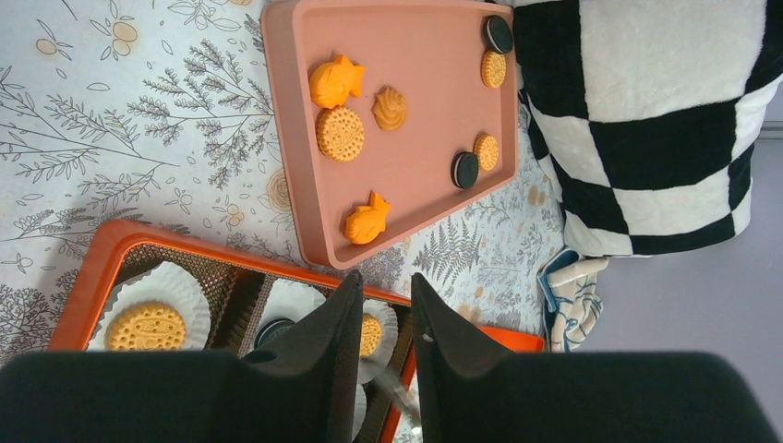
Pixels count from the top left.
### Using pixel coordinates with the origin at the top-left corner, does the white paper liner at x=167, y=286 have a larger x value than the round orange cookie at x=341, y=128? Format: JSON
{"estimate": "no"}

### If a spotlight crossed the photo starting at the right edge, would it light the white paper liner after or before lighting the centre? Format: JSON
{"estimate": "after"}

